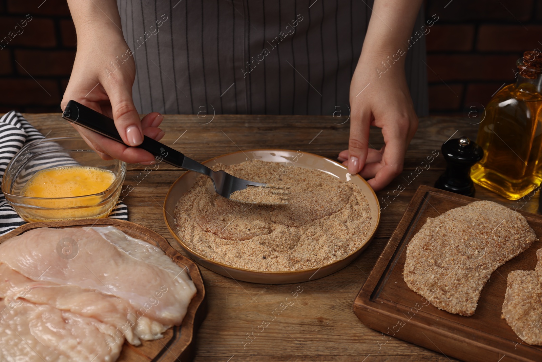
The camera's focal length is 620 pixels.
Operator: The metal fork, length end to end?
A: 5.4 cm
B: 45.4 cm
C: 11.0 cm
D: 22.3 cm
Robot: D
